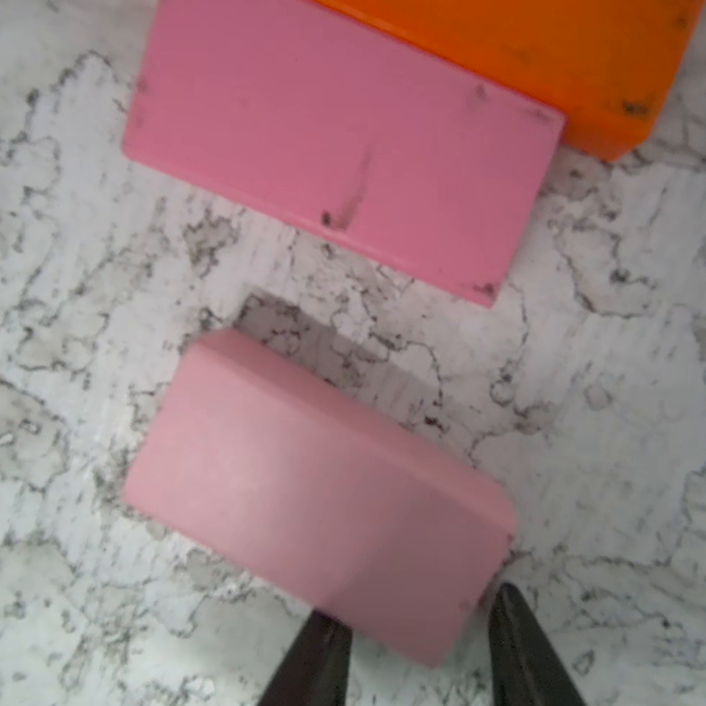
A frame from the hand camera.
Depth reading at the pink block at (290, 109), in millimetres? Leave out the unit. 71
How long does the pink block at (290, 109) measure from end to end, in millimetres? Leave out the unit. 59
